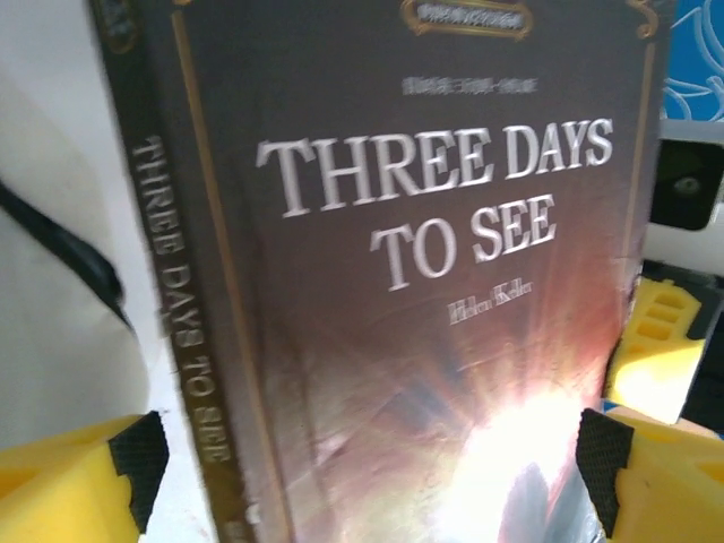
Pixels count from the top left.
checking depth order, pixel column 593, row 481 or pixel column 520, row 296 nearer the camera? Pixel column 593, row 481.
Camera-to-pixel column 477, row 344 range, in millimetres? 106 mm.
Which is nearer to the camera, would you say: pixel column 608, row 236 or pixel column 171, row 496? Pixel column 608, row 236.
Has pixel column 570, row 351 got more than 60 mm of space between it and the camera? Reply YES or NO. YES.
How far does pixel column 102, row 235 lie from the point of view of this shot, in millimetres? 262 mm.
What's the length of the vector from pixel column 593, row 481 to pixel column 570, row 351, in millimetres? 52 mm.
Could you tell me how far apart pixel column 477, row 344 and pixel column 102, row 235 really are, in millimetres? 243 mm.
